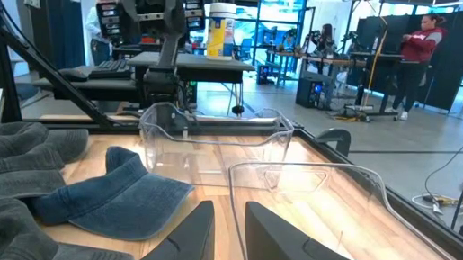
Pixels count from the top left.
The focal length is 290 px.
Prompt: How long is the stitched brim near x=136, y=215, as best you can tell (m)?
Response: 0.13 m

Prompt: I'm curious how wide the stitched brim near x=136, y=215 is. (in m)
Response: 0.07 m

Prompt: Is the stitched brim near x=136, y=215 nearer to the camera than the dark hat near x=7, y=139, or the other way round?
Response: The stitched brim

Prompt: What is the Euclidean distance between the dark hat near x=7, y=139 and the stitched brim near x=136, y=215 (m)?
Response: 0.31 m

